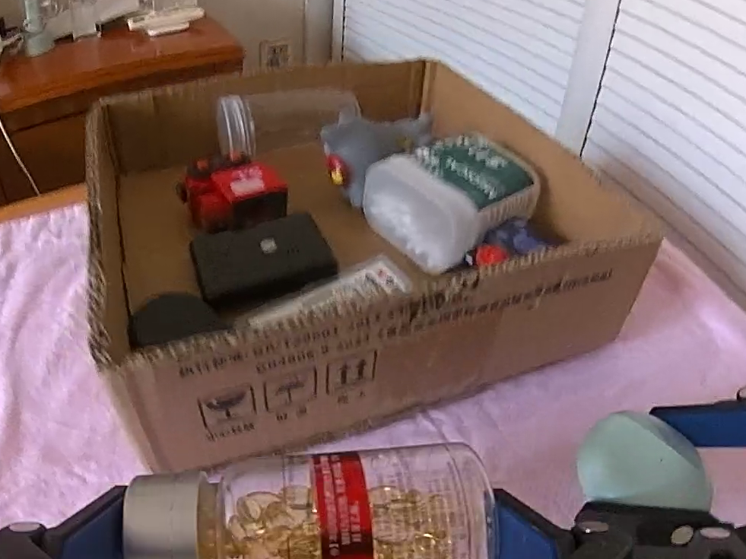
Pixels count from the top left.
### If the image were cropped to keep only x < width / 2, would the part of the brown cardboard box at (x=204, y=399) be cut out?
No.

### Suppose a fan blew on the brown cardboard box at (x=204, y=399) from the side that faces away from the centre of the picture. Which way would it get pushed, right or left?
Right.

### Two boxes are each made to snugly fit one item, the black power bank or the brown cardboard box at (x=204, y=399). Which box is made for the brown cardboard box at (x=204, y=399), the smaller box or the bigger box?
The bigger box.

